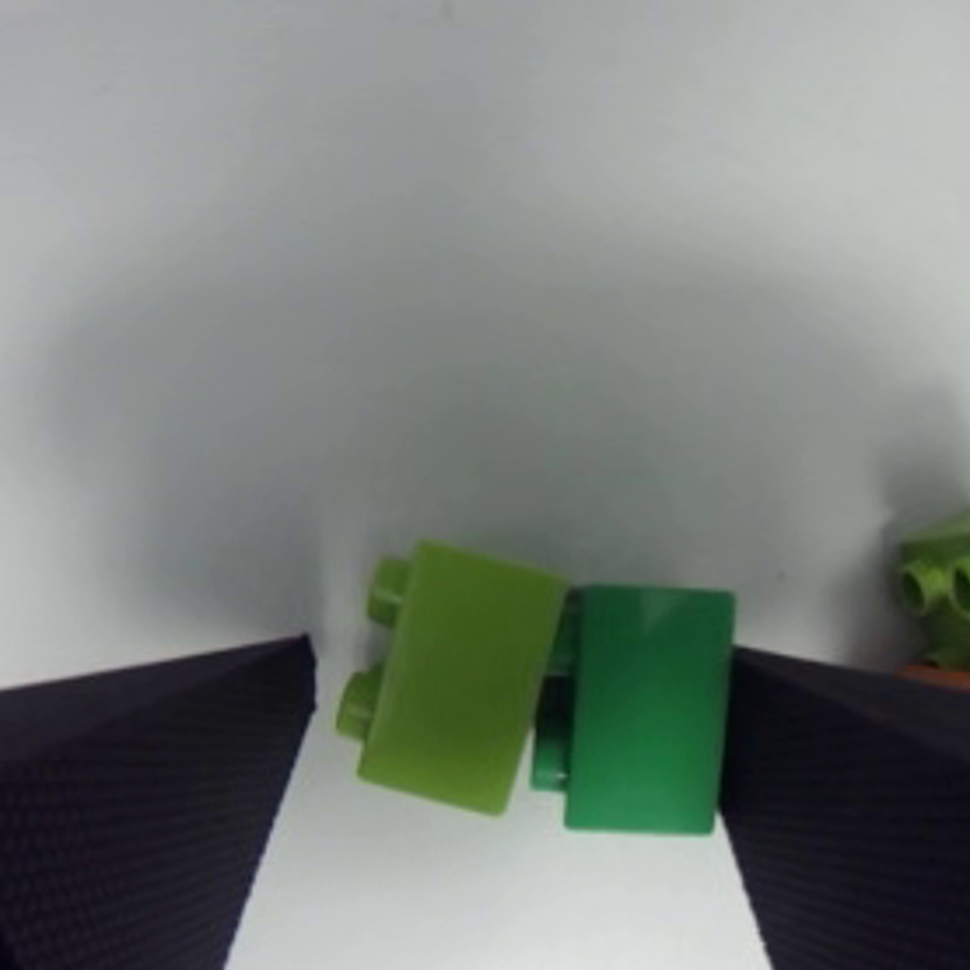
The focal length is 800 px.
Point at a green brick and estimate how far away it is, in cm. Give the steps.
Location: (439, 712)
Endpoints: (385, 658), (538, 698)
Size in the image = √((538 − 385)² + (698 − 658)²) = 158 px
Real size ≈ 2.0 cm
Distance from the camera = focal length × real size / size in the image = 800 × 2.0 / 158 = 10.1 cm
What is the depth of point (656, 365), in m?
0.13
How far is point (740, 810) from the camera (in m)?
0.09
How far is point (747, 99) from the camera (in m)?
0.14
